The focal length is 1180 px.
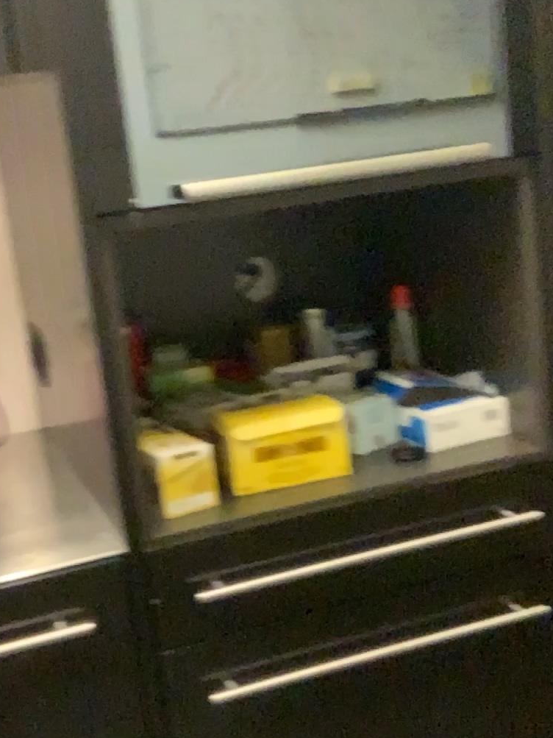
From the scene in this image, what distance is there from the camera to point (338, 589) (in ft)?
4.72

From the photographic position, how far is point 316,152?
4.39 feet

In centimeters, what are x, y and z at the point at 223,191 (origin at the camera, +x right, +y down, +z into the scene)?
(-6, -19, 129)

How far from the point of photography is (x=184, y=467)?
4.63 ft

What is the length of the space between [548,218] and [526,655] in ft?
1.86

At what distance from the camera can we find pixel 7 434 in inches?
71.2

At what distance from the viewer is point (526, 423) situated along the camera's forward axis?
5.15 feet

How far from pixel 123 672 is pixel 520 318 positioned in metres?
0.68

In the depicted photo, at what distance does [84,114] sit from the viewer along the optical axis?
4.17 ft

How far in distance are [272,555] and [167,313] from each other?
59 centimetres

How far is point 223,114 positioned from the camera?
130cm

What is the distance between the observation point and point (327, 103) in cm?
134

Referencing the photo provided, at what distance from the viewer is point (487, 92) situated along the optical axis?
1.38 m

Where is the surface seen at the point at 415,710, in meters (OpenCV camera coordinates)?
(0.18, 0.44, 1.52)

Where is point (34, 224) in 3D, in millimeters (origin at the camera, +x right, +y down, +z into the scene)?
(-338, -202, 1646)
